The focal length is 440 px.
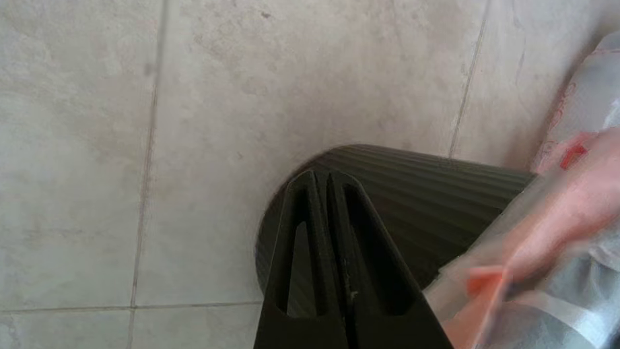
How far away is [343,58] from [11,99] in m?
0.257

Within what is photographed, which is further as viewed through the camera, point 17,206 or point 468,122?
point 468,122

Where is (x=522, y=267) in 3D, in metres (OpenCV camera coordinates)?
(0.074, 0.032, 0.156)

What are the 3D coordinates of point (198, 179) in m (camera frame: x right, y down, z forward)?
(-0.093, 0.004, 0.359)

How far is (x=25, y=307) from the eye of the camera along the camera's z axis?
0.321 metres

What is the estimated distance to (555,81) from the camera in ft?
1.663

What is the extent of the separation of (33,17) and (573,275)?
33.6 centimetres

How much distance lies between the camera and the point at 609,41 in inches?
19.48

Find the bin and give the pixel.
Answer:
(448, 192)

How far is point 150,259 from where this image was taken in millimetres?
355

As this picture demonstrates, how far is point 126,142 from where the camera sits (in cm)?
33.0

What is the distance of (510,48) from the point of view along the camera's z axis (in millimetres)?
470

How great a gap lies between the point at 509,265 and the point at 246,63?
0.264 meters

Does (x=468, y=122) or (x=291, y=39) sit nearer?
(x=291, y=39)

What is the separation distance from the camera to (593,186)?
168 mm

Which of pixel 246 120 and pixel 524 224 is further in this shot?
pixel 246 120

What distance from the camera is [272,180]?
388mm

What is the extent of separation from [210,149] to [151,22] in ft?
0.336
